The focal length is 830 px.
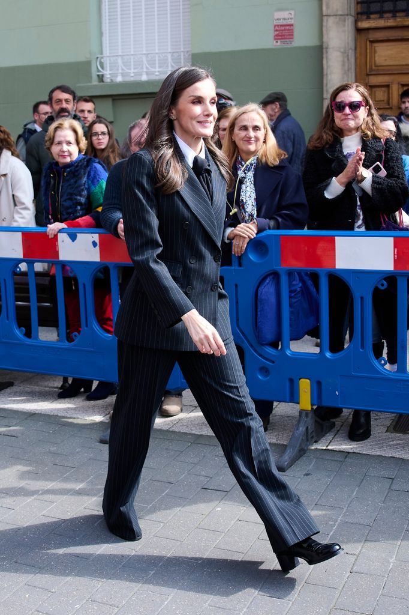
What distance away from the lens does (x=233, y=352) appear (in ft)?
11.2

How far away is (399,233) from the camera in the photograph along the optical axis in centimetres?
435

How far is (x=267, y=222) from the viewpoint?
192 inches

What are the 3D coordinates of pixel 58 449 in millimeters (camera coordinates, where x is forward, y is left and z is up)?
(4836, 851, -827)

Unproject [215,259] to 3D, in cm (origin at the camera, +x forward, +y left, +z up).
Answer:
(335, -4, 19)

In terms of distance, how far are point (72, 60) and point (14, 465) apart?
26.6 ft

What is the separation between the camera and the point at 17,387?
241 inches

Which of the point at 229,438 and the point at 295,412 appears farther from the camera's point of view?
the point at 295,412

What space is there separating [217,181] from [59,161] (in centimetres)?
273

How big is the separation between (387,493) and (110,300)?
7.72 ft

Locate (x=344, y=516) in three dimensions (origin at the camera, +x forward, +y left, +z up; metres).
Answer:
(3.90, -0.66, -0.98)

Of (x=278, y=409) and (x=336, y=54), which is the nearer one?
(x=278, y=409)

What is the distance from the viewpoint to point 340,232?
4500 millimetres

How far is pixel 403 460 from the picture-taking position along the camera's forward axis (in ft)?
14.8

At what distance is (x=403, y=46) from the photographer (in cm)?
1017

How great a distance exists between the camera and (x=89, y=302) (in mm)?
5457

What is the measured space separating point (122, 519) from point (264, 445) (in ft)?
2.59

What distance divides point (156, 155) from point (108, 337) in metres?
2.40

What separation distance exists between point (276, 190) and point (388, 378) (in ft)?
4.30

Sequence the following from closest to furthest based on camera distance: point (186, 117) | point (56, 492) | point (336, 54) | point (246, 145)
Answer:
point (186, 117)
point (56, 492)
point (246, 145)
point (336, 54)

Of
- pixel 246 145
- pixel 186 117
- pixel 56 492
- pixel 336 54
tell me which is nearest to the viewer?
pixel 186 117

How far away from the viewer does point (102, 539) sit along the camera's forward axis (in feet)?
12.3
